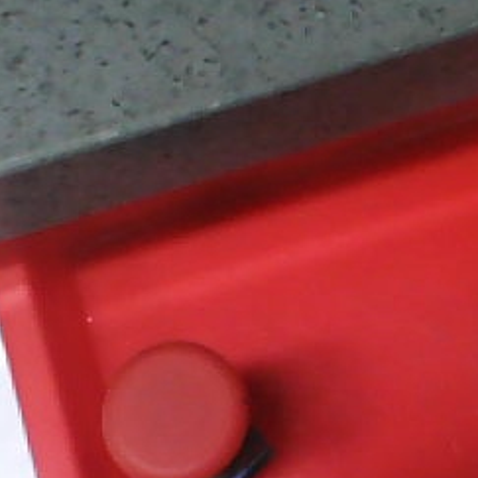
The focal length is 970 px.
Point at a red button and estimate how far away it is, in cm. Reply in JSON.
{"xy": [178, 404], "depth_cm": 24.8}
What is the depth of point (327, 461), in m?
0.314
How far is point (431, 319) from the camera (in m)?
0.326
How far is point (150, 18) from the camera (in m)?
0.260
